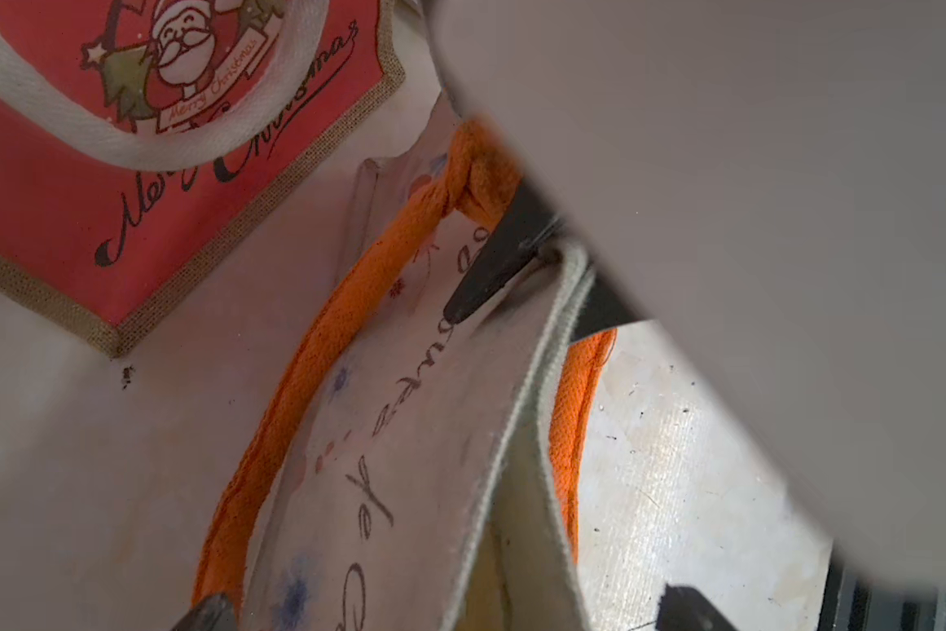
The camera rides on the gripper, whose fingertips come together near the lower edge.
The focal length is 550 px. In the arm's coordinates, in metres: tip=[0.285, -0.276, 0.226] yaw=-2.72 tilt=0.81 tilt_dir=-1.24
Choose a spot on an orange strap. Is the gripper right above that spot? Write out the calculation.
Orange strap: at (374, 275)
Where the gripper would land: (408, 552)
Error right in the picture ~ -0.017 m
Error up in the picture ~ 0.086 m
Picture right, in the arm's axes = (cos(yaw), sin(yaw)) = (cos(-2.72), sin(-2.72)) = (-0.912, -0.409)
Picture up, in the arm's axes = (-sin(yaw), cos(yaw)) = (0.409, -0.912)
Move = error right * picture right + error up * picture up = -0.017 * (-0.912, -0.409) + 0.086 * (0.409, -0.912) = (0.051, -0.071) m
New position = tip + move = (0.285, -0.276) + (0.051, -0.071) = (0.336, -0.347) m
Distance to move = sqrt(0.051**2 + (-0.071)**2) = 0.087 m
Lined up (within 0.02 m)? 0.087 >= 0.02, so no
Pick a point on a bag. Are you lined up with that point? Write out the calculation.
Bag: at (59, 51)
Where the gripper would land: (408, 552)
Error right in the picture ~ -0.133 m
Error up in the picture ~ 0.165 m
Picture right, in the arm's axes = (cos(yaw), sin(yaw)) = (cos(-2.72), sin(-2.72)) = (-0.912, -0.409)
Picture up, in the arm's axes = (-sin(yaw), cos(yaw)) = (0.409, -0.912)
Move = error right * picture right + error up * picture up = -0.133 * (-0.912, -0.409) + 0.165 * (0.409, -0.912) = (0.189, -0.096) m
New position = tip + move = (0.285, -0.276) + (0.189, -0.096) = (0.474, -0.372) m
Distance to move = sqrt(0.189**2 + (-0.096)**2) = 0.212 m
Lined up (within 0.02 m)? 0.212 >= 0.02, so no
